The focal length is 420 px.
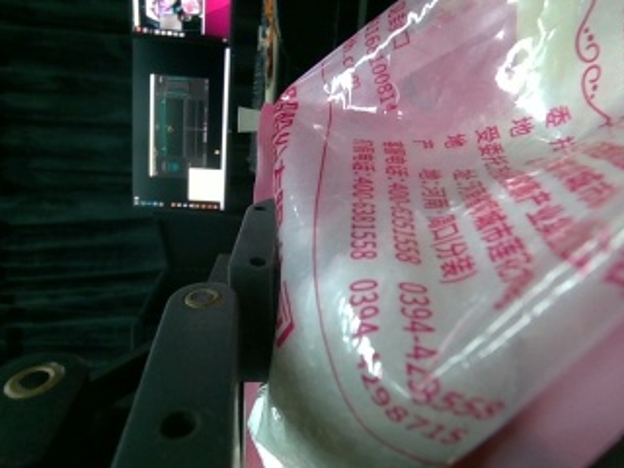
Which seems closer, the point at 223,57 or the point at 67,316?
the point at 223,57

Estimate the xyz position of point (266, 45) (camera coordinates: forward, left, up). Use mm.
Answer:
(1457, 158, 650)

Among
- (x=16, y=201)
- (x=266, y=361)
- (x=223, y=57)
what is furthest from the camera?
(x=16, y=201)

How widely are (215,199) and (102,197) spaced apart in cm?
65.6

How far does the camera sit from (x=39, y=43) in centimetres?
195.6

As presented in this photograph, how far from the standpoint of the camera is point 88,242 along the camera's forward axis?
7.117 feet

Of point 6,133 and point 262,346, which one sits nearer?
point 262,346

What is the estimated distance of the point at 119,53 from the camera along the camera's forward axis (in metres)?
1.98

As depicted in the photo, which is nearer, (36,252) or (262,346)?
(262,346)

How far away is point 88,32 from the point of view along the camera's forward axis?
1.96m

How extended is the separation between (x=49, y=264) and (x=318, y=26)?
6.093ft

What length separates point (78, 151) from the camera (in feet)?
6.79

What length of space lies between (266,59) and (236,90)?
1.397 feet

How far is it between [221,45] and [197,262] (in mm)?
983

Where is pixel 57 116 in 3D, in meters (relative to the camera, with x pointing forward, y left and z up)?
(2.032, 1.229, 0.571)

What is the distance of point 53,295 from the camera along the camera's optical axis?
2217 millimetres

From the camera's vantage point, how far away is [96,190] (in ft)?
6.94

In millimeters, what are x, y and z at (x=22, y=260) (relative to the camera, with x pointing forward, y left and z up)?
(2171, 1496, -136)

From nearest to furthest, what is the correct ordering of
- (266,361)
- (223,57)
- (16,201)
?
1. (266,361)
2. (223,57)
3. (16,201)

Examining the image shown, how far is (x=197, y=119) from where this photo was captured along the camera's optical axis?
1836 millimetres

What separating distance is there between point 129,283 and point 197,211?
0.64 metres

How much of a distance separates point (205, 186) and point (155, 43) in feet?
2.06

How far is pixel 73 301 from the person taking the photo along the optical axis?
7.312 ft
